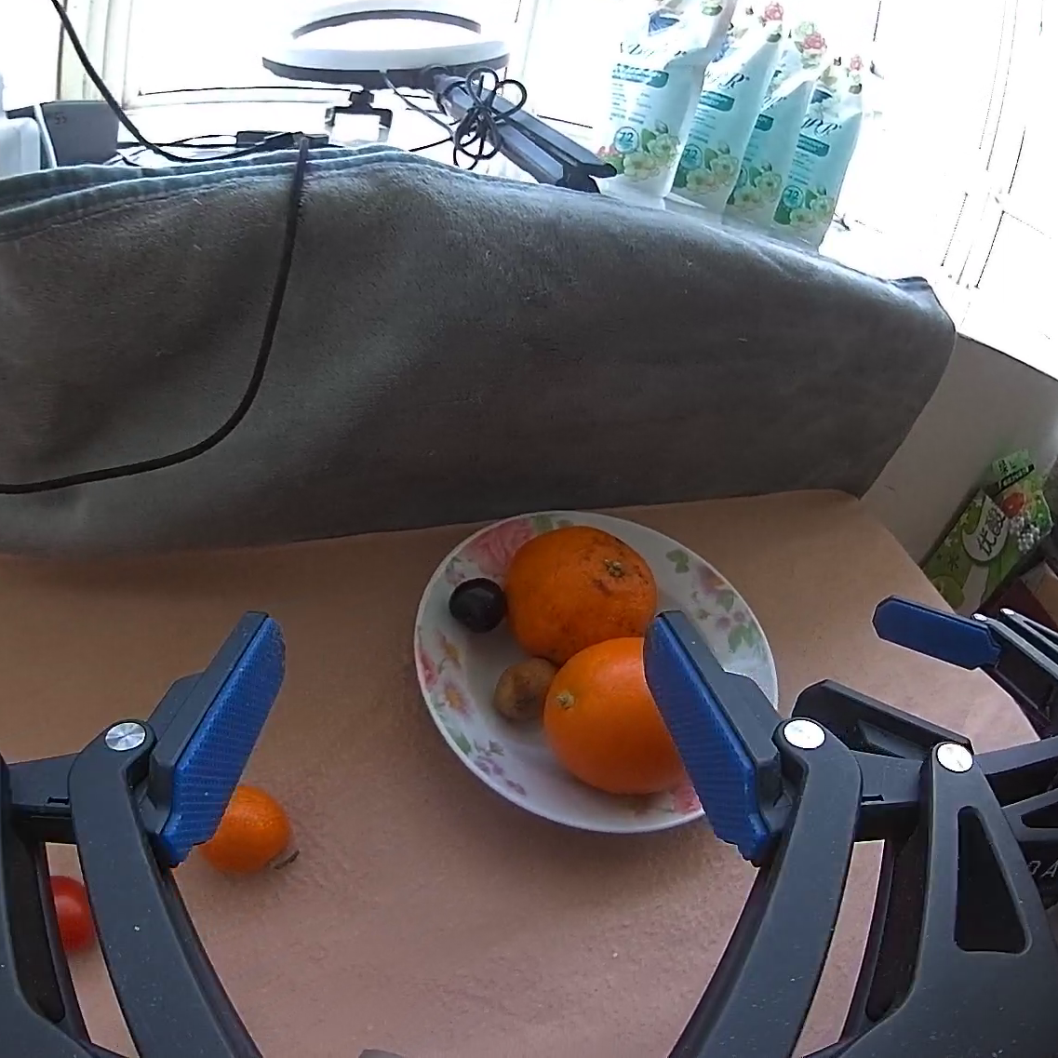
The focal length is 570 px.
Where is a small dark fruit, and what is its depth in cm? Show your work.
Pixel: (477, 602)
Edges: (456, 587), (502, 620)
Size in pixels = sqrt((502 - 456)**2 + (620 - 587)**2) = 57 px
Real size ~ 2.6 cm
Depth = focal length * real size / size in pixels = 570 * 2.6 / 57 = 26.0 cm
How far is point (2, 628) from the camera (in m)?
0.211
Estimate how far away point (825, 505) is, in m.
0.405
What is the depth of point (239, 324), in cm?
21.3
